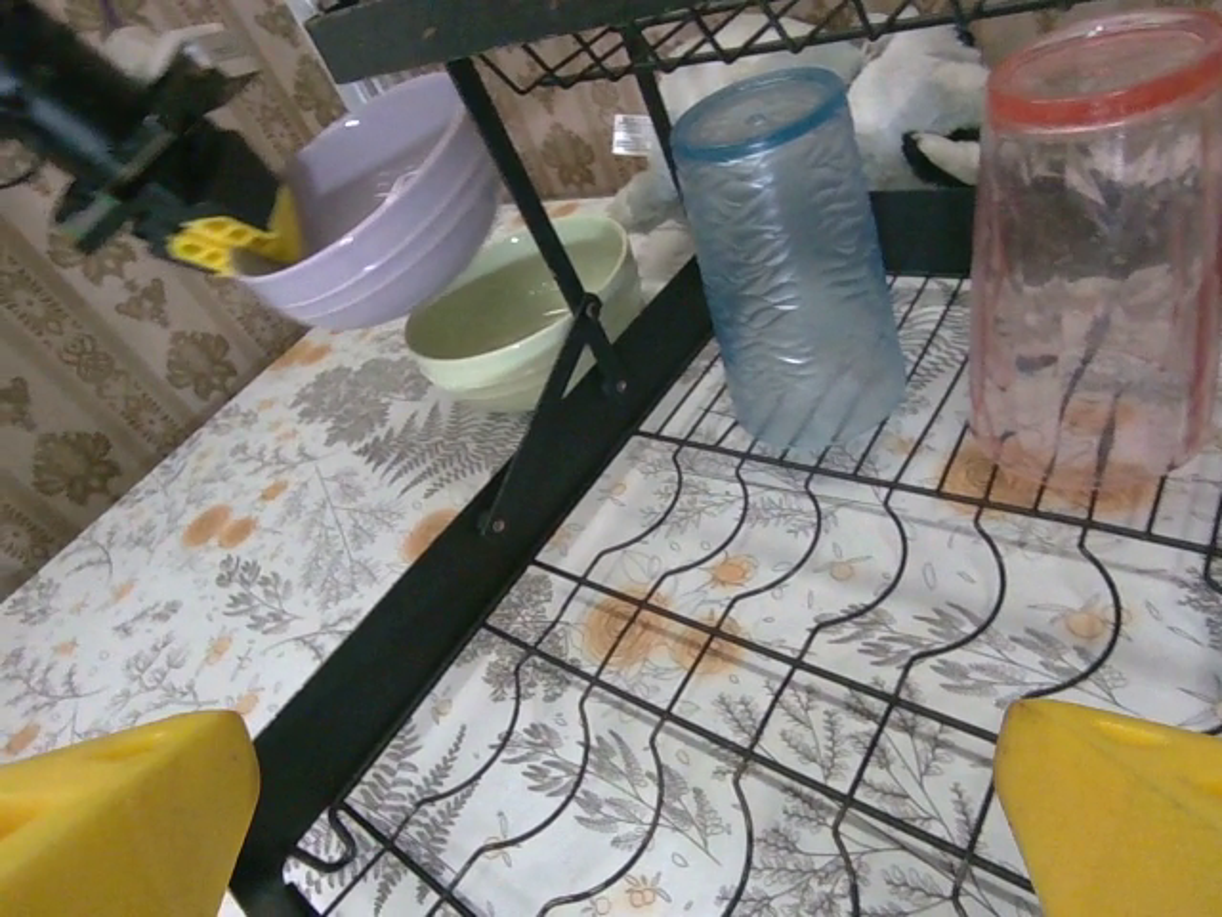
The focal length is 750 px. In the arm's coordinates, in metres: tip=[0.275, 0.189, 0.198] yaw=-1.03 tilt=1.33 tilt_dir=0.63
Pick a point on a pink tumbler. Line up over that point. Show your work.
Pink tumbler: pixel (1100, 144)
Spot straight below the gripper: below the image
Offset right in the image ≈ 0.135 m
Offset up in the image ≈ 0.162 m
Image right, in the arm's axes = (cos(yaw), sin(yaw)) = (cos(-1.03), sin(-1.03)) = (0.515, -0.857)
Image up, in the arm's axes = (-sin(yaw), cos(yaw)) = (0.857, 0.515)
Move = offset right × image right + offset up × image up = 0.135 × (0.515, -0.857) + 0.162 × (0.857, 0.515) = (0.208, -0.032) m
New position = tip + move = (0.275, 0.189) + (0.208, -0.032) = (0.483, 0.157) m
Distance to move = √(0.208² + (-0.032)²) = 0.210 m
Lined up already (within 0.02 m)? 0.210 ≥ 0.02, so no
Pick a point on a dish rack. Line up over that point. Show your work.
Dish rack: pixel (655, 396)
Spot straight below the gripper: below the image
Offset right in the image ≈ -0.028 m
Offset up in the image ≈ 0.277 m
Image right, in the arm's axes = (cos(yaw), sin(yaw)) = (cos(-1.03), sin(-1.03)) = (0.515, -0.857)
Image up, in the arm's axes = (-sin(yaw), cos(yaw)) = (0.857, 0.515)
Move = offset right × image right + offset up × image up = -0.028 × (0.515, -0.857) + 0.277 × (0.857, 0.515) = (0.223, 0.167) m
New position = tip + move = (0.275, 0.189) + (0.223, 0.167) = (0.498, 0.356) m
Distance to move = √(0.223² + 0.167²) = 0.279 m
Lined up already (within 0.02 m)? 0.279 ≥ 0.02, so no
